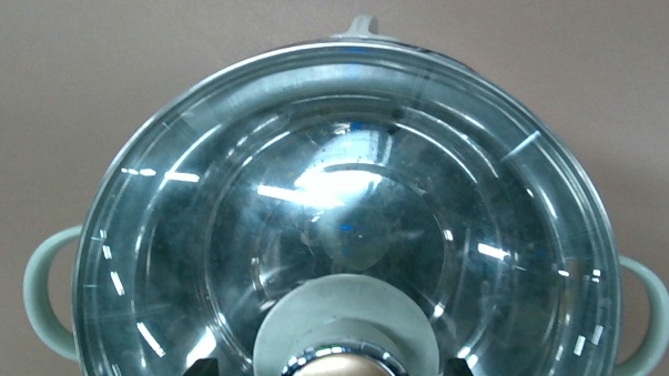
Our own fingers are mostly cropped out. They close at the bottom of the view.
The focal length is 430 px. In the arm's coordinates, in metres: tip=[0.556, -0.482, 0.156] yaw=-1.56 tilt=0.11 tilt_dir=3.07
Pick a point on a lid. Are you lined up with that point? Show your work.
Lid: at (332, 260)
Where the gripper would land: (331, 371)
Error right in the image: about -0.003 m
Error up in the image: about 0.029 m
Image right, in the arm's axes = (cos(yaw), sin(yaw)) = (cos(-1.56), sin(-1.56)) = (0.011, -1.000)
Image up, in the arm's axes = (-sin(yaw), cos(yaw)) = (1.000, 0.011)
Move = error right * image right + error up * image up = -0.003 * (0.011, -1.000) + 0.029 * (1.000, 0.011) = (0.029, 0.003) m
Target = tip + move = (0.556, -0.482) + (0.029, 0.003) = (0.585, -0.479) m
Distance to move = sqrt(0.029^2 + 0.003^2) = 0.029 m
Lined up (within 0.02 m)? 0.029 >= 0.02, so no
